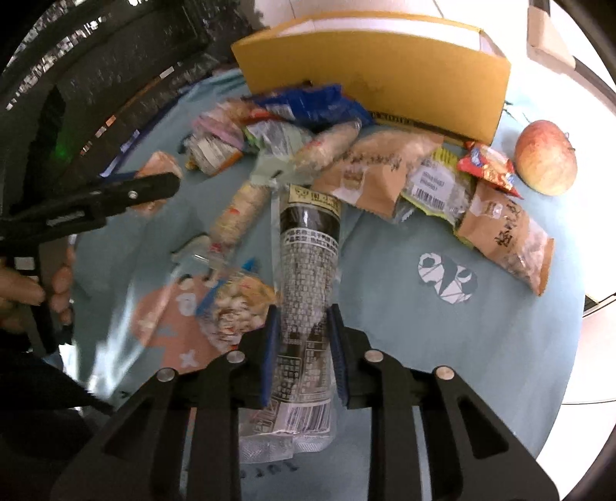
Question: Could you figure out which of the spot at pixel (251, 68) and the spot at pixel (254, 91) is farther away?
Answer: the spot at pixel (254, 91)

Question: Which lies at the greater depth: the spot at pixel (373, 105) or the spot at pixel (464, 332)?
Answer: the spot at pixel (373, 105)

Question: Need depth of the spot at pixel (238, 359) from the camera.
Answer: 7.4 cm

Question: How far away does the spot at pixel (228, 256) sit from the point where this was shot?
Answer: 20.3 cm

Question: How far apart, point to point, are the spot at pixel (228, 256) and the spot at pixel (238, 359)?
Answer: 14.0 cm

